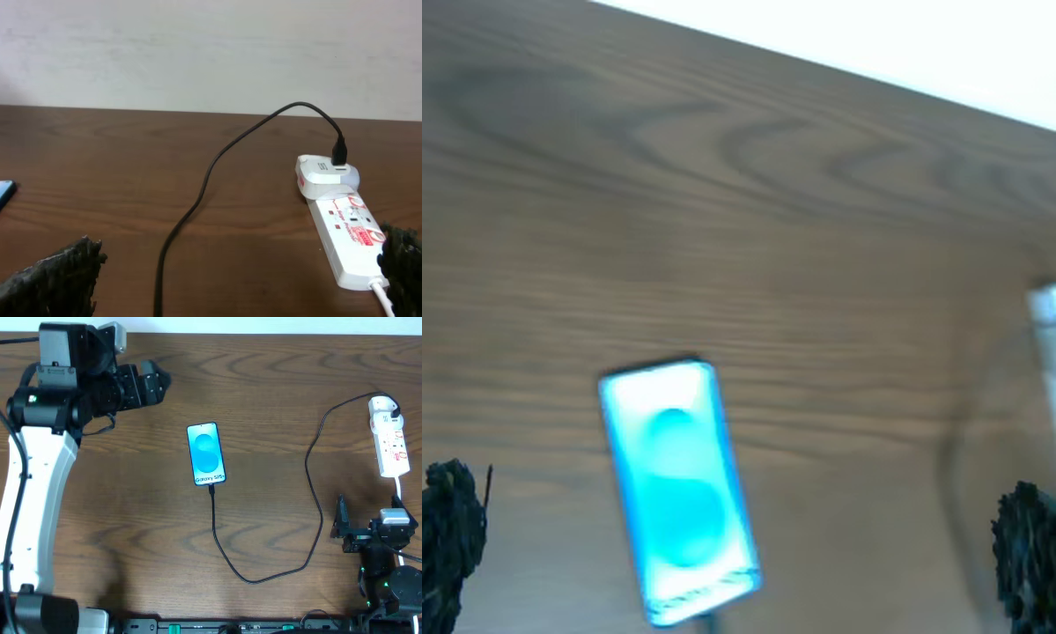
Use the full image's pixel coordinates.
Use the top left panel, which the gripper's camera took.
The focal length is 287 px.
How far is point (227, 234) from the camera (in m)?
0.325
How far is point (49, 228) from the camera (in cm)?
32.1
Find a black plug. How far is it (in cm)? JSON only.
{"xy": [338, 158], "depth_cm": 34.4}
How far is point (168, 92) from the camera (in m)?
0.598
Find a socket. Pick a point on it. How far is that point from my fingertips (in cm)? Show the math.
Where the fingertips would meet: at (231, 262), depth ≈ 9.5 cm
Socket: at (345, 230), depth ≈ 30.2 cm
Forward = object depth − fingertip depth = 30.2 − 9.5 = 20.7 cm
Right of the fingertips ≈ 12.1 cm
Down from the fingertips ≈ 4.3 cm
Straight-line distance = √(forward² + right² + down²) = √(20.7² + 12.1² + 4.3²) = 24.4 cm
